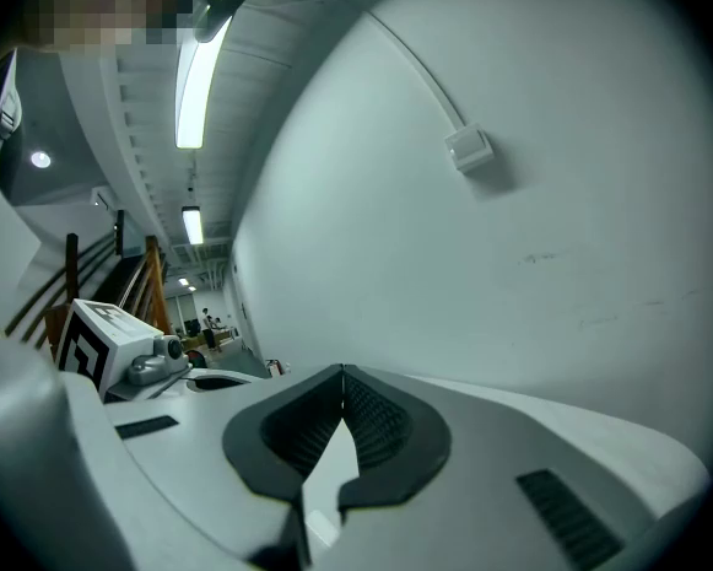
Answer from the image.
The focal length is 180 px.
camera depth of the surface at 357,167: 58.2 cm
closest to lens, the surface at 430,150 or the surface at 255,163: the surface at 430,150
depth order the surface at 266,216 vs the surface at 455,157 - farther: the surface at 266,216
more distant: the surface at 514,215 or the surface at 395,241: the surface at 395,241
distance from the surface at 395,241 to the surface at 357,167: 30.3 cm
